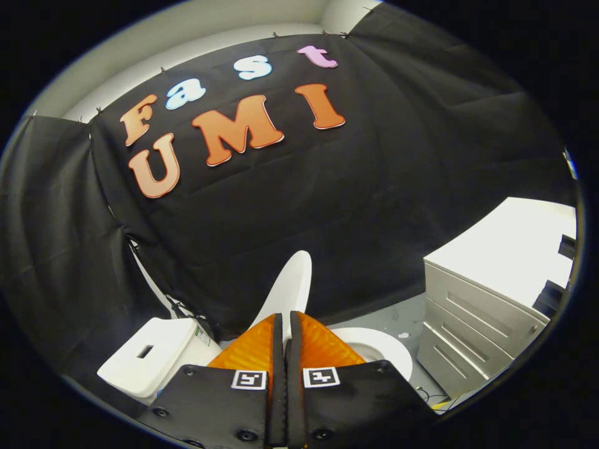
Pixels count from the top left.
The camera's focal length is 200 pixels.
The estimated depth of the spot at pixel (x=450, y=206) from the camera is 102.6 centimeters.
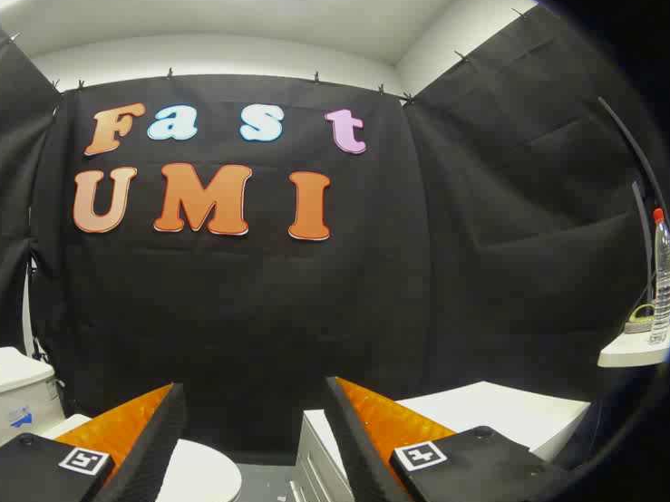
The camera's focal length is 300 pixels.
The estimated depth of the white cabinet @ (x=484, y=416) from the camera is 49.9 centimeters.
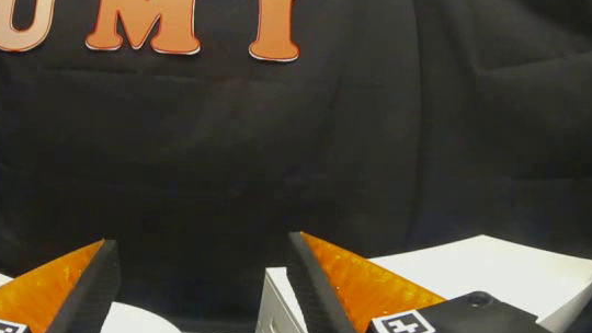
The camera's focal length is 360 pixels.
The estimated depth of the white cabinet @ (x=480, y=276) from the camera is 60.1 centimeters.
